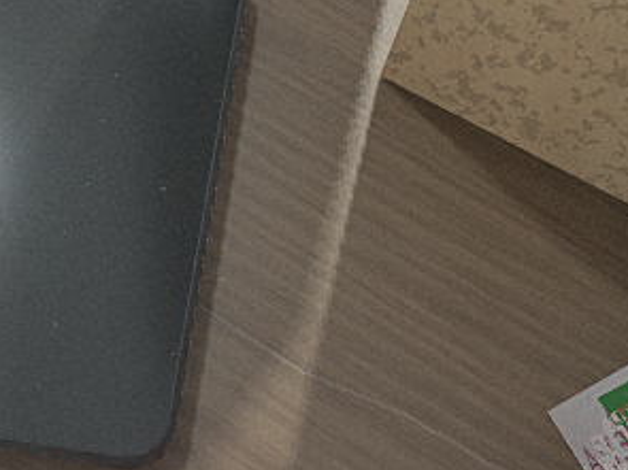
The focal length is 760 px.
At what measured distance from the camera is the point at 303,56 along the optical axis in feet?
0.73

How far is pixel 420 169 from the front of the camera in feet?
0.69

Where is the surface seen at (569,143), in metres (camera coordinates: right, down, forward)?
(0.065, -0.023, 0.210)

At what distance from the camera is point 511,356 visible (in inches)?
7.40

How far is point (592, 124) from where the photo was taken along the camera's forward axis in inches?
7.94

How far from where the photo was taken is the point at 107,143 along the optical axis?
18.6 centimetres

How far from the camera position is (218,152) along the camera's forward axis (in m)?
0.19

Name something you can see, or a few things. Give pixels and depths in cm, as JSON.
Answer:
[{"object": "phone", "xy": [60, 209], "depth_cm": 17.5}]

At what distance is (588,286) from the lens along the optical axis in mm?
202

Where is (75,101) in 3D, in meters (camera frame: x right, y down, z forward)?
(-0.060, -0.033, 0.191)

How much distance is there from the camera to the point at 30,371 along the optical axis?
155 millimetres
